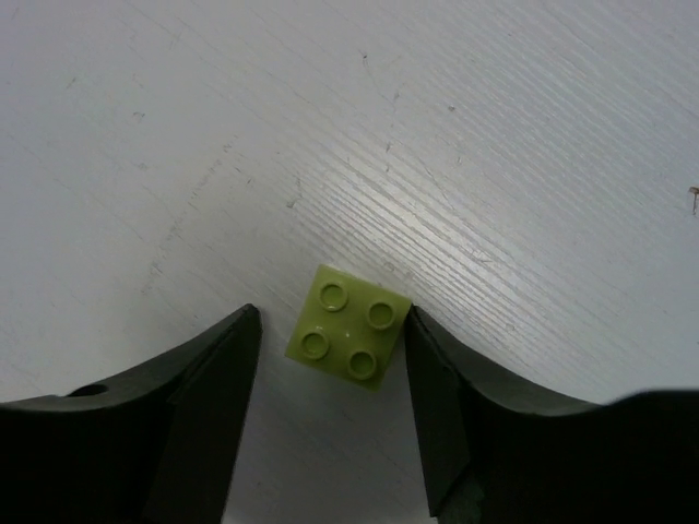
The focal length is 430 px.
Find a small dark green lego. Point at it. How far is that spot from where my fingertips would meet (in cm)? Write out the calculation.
Where the fingertips would meet: pixel (331, 316), depth ~ 14.9 cm
Small dark green lego: pixel (351, 321), depth ~ 13.3 cm
Ahead = object depth - fingertip depth = 13.3 - 14.9 = -1.6 cm
Right of the fingertips ~ 0.7 cm
Down from the fingertips ~ 0.0 cm
Straight-line distance = sqrt(ahead**2 + right**2 + down**2) = sqrt((-1.6)**2 + 0.7**2 + 0.0**2) = 1.7 cm
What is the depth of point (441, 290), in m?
0.150
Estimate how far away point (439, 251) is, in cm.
15.1
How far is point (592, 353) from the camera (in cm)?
14.6
